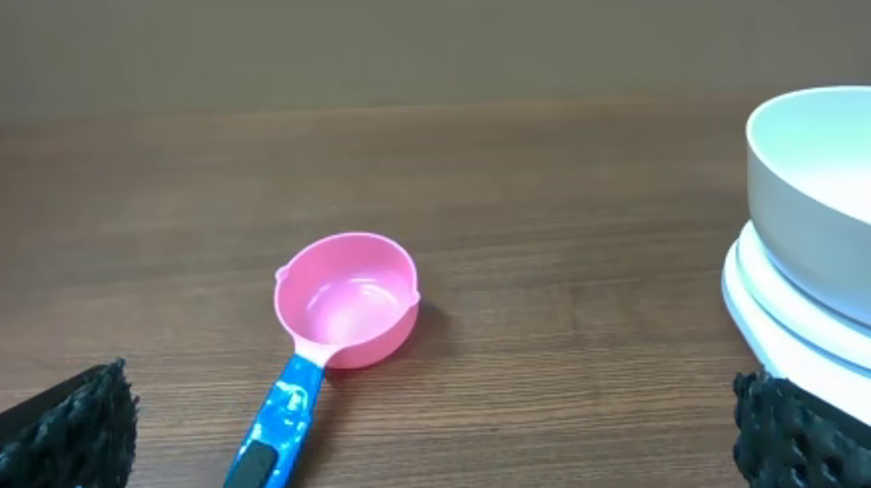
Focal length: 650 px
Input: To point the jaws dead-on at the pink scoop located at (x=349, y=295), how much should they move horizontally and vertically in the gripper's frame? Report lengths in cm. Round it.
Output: 6 centimeters to the left / 15 centimeters down
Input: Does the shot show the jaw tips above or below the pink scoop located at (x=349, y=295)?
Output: below
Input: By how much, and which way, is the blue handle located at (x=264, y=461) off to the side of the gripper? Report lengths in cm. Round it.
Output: 8 centimeters to the left
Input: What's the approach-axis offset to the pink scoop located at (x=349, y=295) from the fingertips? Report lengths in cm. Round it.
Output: 22 centimeters
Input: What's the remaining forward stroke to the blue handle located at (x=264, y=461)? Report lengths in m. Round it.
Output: 0.12 meters
